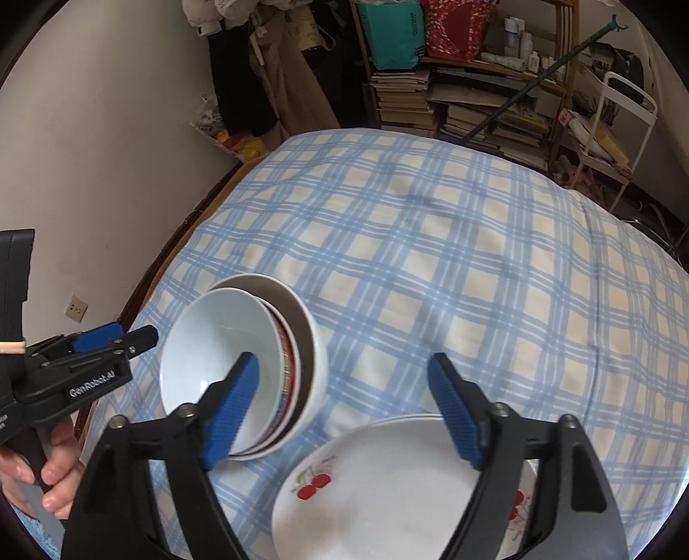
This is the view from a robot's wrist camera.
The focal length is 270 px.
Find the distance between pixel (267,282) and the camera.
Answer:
18.3 cm.
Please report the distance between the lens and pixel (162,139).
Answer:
Close to 72.0 cm.
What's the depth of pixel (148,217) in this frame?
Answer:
It's 82.3 cm away.
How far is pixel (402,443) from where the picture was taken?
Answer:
Somewhere near 15.1 cm.
